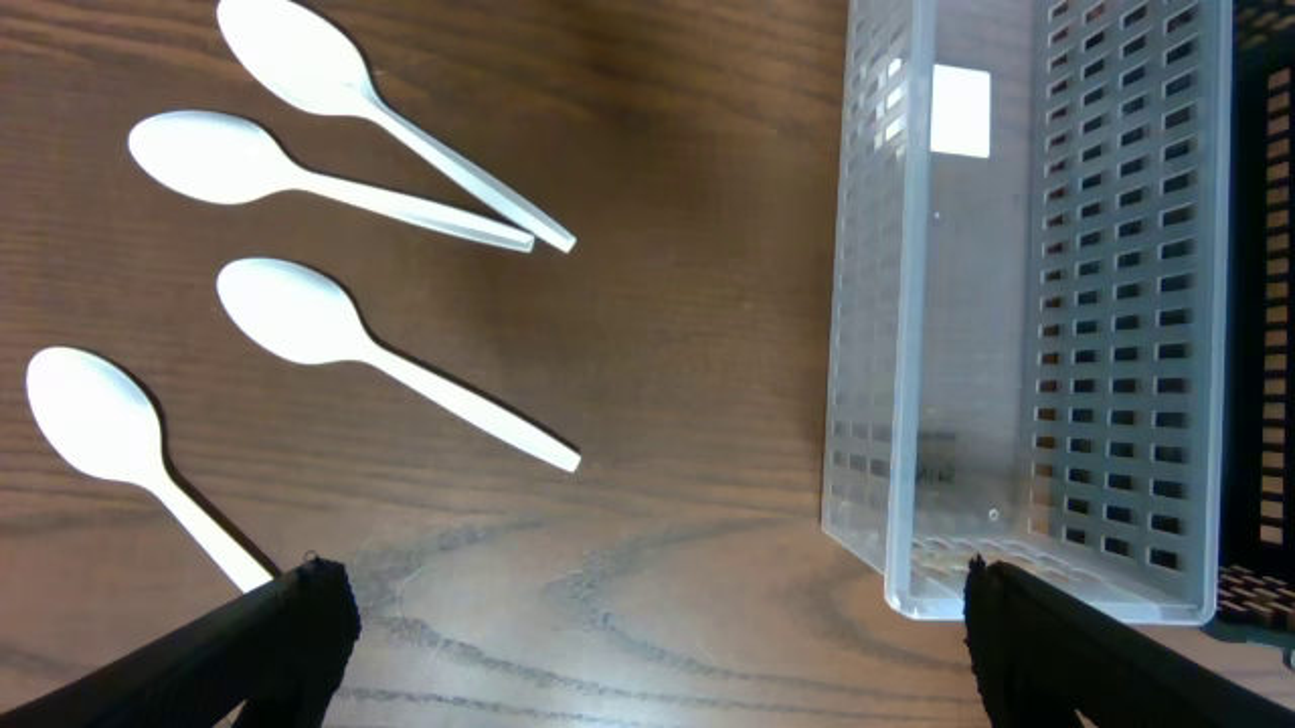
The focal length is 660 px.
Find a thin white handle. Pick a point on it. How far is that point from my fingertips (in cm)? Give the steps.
Where the fingertips would meet: pixel (646, 597), depth ≈ 9.5 cm
Thin white handle: pixel (460, 401), depth ≈ 28.3 cm
Forward = object depth - fingertip depth = 28.3 - 9.5 = 18.8 cm
Right of the fingertips ≈ -8.2 cm
Down from the fingertips ≈ -1.8 cm
Straight-line distance = √(forward² + right² + down²) = √(18.8² + (-8.2)² + (-1.8)²) = 20.6 cm
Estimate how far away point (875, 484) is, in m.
0.25
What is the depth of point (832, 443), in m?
0.30
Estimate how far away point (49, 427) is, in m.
0.26
